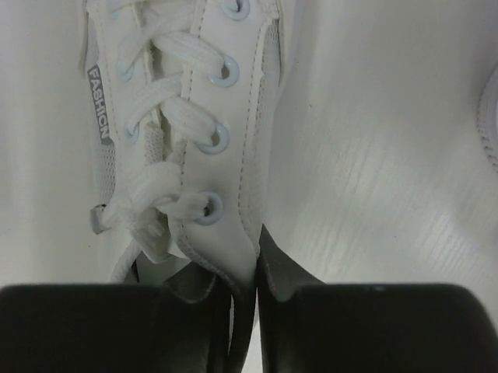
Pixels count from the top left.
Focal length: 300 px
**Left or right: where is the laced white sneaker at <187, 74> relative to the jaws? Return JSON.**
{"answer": "left"}

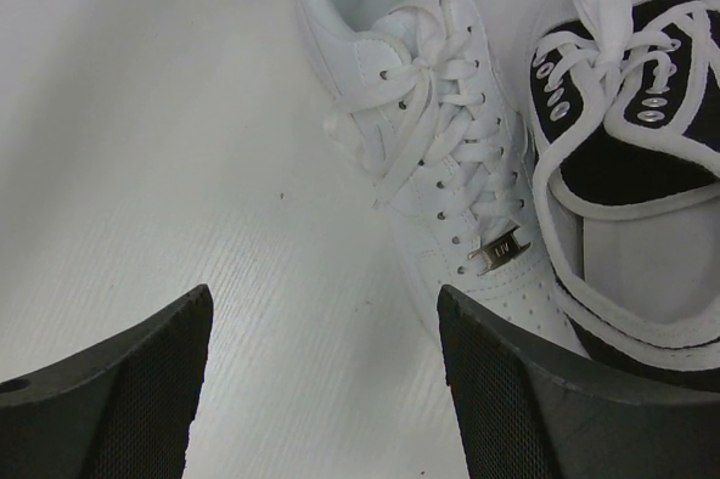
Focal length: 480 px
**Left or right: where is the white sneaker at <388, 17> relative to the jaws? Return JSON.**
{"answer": "right"}

